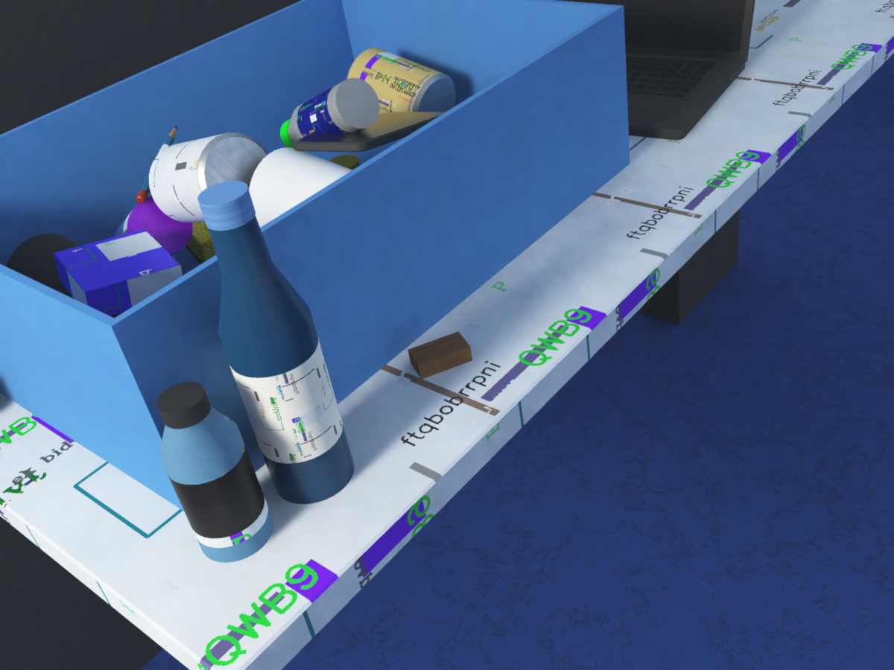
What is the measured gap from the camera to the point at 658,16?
1.196 metres

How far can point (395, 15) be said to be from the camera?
109.1cm

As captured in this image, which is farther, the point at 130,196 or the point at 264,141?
the point at 264,141

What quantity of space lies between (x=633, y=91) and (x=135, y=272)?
65.1cm

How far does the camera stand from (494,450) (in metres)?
0.701

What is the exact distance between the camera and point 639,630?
1.545 meters

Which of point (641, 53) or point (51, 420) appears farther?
point (641, 53)

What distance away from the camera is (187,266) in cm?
95.4

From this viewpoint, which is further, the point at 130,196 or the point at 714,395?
the point at 714,395

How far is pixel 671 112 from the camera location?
3.482 feet

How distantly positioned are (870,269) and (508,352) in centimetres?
182.2

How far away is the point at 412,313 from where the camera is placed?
2.553 ft

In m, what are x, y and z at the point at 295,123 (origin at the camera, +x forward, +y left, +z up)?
(0.847, 0.139, 0.195)

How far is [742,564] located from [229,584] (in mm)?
1240

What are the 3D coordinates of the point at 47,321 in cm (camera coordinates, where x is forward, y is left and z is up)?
(62.9, 27.3, 0.9)

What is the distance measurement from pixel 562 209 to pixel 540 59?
6.27 inches

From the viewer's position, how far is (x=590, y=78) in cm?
89.1
